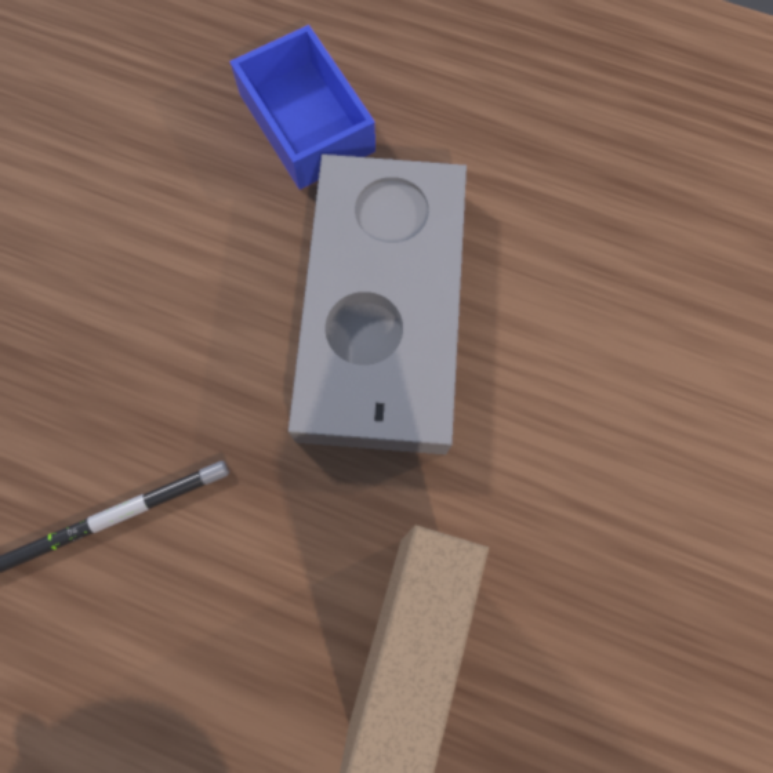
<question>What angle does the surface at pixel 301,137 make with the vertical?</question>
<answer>90°.</answer>
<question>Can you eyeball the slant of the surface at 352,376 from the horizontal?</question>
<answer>0°.</answer>
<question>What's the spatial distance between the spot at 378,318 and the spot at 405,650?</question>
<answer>0.179 m.</answer>
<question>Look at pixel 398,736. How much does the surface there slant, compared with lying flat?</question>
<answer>0°.</answer>
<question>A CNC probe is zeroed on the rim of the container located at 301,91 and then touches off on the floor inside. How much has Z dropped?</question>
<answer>0.022 m.</answer>
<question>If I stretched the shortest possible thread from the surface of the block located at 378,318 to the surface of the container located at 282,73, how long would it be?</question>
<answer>0.004 m.</answer>
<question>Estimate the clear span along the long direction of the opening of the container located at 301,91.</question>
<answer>0.064 m.</answer>
